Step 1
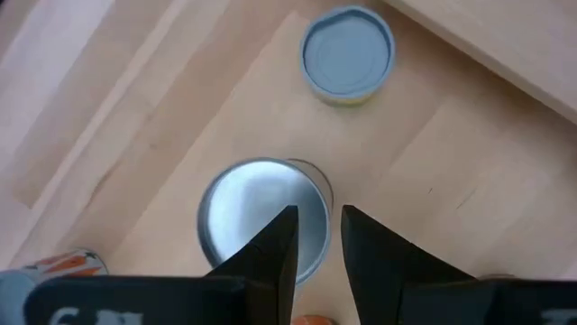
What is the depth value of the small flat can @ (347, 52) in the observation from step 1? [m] around 0.207m
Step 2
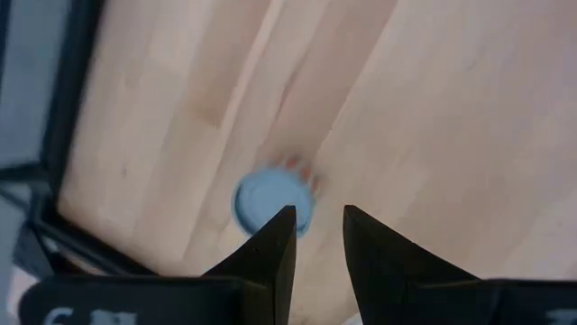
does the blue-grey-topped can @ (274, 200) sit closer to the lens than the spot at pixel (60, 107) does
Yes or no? yes
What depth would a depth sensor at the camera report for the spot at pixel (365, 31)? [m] around 0.235m
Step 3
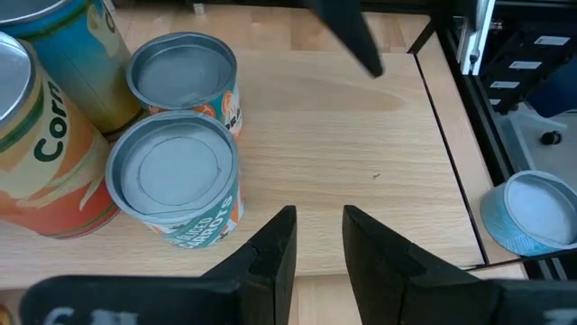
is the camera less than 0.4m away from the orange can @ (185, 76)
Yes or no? yes
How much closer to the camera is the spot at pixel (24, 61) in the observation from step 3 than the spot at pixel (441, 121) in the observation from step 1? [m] 0.103m
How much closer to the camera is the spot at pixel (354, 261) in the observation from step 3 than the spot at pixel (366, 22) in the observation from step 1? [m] 0.114m
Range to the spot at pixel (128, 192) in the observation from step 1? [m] around 0.256m
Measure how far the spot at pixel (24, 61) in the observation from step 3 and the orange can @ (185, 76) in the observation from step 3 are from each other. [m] around 0.077m
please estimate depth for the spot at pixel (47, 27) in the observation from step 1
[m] around 0.265m
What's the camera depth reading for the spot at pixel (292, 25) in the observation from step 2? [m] around 0.244m
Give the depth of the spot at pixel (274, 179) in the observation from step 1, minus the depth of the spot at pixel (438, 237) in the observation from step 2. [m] -0.118m
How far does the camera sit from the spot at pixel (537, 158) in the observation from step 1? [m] around 0.212m
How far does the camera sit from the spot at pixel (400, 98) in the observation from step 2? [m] around 0.241m
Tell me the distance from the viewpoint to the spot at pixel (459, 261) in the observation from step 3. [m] around 0.193m
